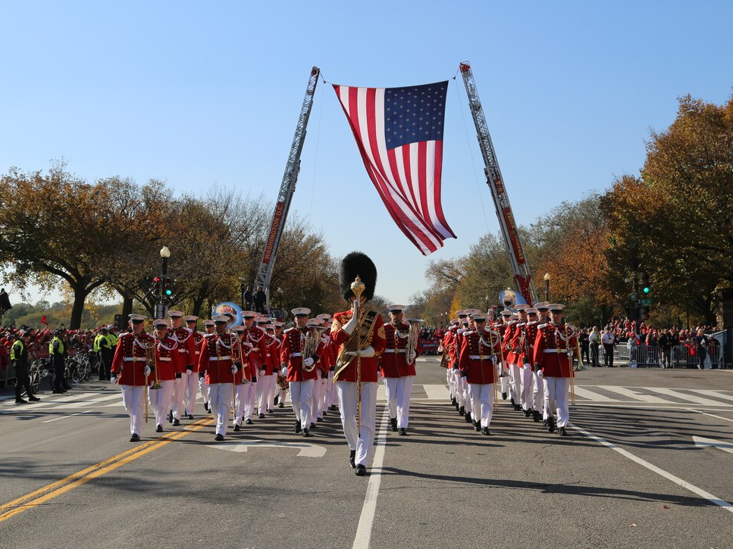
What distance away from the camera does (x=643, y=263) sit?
140ft

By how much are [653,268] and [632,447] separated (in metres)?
33.3

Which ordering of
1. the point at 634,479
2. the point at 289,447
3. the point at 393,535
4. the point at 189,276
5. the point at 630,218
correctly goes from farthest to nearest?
the point at 189,276 > the point at 630,218 > the point at 289,447 > the point at 634,479 > the point at 393,535

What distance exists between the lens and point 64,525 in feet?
23.0

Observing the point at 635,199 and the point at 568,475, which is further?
the point at 635,199

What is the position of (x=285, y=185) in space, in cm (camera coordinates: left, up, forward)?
(545, 601, 5354)

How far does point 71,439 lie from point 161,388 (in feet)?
5.55

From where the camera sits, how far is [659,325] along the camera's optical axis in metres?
70.2

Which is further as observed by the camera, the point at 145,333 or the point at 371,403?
the point at 145,333

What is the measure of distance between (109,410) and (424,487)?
40.1 ft

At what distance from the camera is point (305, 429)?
13.6 metres

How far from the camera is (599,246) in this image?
66410mm

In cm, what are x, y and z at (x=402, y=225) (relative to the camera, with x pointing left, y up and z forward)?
(-125, 173, 2794)

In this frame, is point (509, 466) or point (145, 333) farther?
point (145, 333)

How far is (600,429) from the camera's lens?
13.8 meters

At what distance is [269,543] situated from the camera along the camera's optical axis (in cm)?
630

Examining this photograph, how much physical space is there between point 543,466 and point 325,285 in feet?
222

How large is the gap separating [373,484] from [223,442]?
448 centimetres

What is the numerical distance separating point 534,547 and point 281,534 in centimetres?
204

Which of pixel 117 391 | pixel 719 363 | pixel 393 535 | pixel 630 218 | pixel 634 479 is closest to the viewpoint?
pixel 393 535

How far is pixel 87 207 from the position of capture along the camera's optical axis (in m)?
53.3

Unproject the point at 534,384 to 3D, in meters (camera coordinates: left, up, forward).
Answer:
(-3.19, -2.08, 15.11)

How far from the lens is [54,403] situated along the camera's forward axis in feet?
68.9
